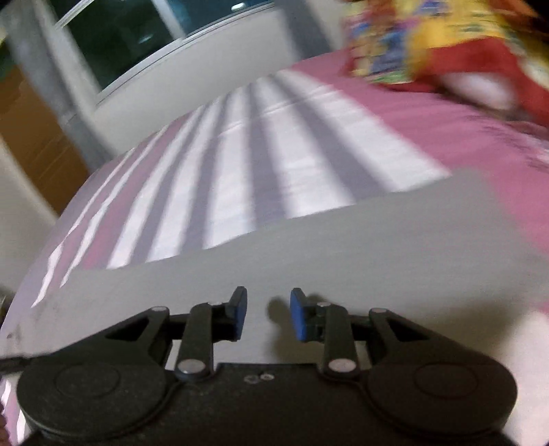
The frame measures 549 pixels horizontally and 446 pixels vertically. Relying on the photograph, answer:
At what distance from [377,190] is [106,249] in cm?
43.2

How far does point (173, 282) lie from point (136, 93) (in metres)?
1.911

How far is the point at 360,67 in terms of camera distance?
0.537 m

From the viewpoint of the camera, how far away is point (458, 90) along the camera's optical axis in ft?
0.893

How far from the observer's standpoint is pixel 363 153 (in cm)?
28.2

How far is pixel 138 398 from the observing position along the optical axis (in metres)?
0.040

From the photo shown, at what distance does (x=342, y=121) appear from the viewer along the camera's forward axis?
0.361m

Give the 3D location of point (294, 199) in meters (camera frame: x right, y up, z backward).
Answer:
(0.027, 0.034, -0.266)

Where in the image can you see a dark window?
[154,41]

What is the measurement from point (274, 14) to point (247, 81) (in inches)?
22.76

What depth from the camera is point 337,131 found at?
0.343 meters

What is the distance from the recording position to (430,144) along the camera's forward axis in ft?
0.815

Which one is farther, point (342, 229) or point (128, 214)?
point (128, 214)

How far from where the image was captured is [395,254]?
0.172 m

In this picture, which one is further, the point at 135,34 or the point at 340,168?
the point at 135,34

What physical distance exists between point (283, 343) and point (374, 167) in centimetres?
20.4

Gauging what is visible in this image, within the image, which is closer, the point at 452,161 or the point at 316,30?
the point at 452,161

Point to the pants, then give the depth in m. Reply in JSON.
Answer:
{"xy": [377, 247], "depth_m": 0.184}

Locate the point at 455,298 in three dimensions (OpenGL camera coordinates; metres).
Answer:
(0.121, -0.044, -0.129)
